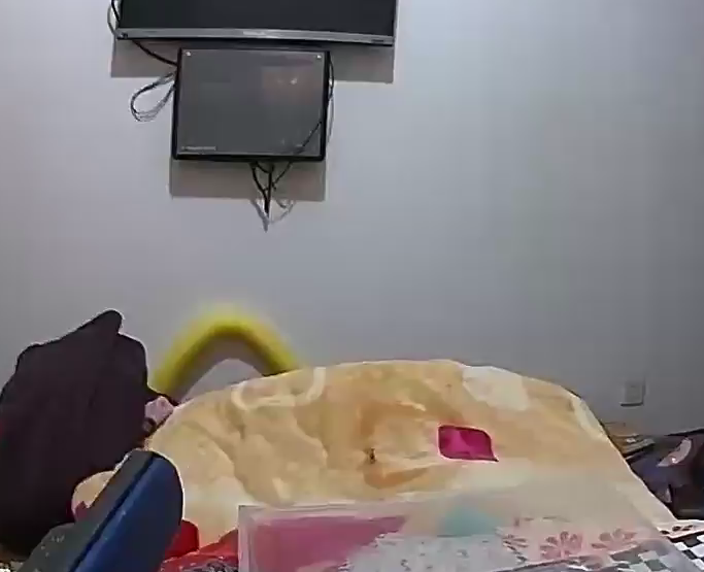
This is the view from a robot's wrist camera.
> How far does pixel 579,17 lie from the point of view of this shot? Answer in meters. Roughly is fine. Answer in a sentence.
I'd estimate 1.7 metres.
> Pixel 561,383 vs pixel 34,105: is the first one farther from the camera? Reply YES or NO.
YES.
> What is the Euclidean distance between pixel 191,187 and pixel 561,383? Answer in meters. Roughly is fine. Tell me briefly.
Best guess: 1.3 metres.
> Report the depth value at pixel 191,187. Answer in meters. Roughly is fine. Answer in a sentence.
I'd estimate 1.6 metres.
